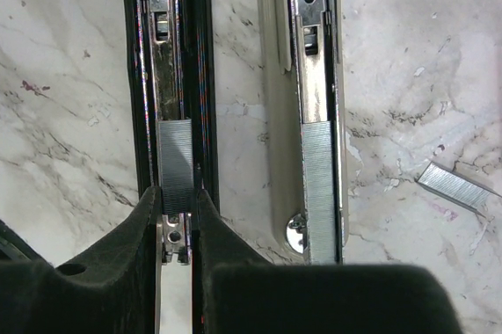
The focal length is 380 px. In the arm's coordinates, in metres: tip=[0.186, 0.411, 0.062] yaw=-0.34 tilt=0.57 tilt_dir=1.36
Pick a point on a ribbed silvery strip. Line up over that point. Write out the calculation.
Ribbed silvery strip: pixel (175, 130)
Where the gripper would land: (192, 157)
Error right in the image ≈ -0.002 m
Error up in the image ≈ 0.026 m
Image right, in the arm's axes = (cos(yaw), sin(yaw)) = (cos(-0.34), sin(-0.34)) = (0.943, -0.333)
Image up, in the arm's axes = (-sin(yaw), cos(yaw)) = (0.333, 0.943)
Move = error right * image right + error up * image up = -0.002 * (0.943, -0.333) + 0.026 * (0.333, 0.943) = (0.007, 0.025) m
Target = tip + move = (0.186, 0.411) + (0.007, 0.025) = (0.193, 0.436) m
Distance to move = sqrt(0.007^2 + 0.025^2) = 0.026 m
Lined up before moving (within 0.02 m)? 0.026 >= 0.02, so no
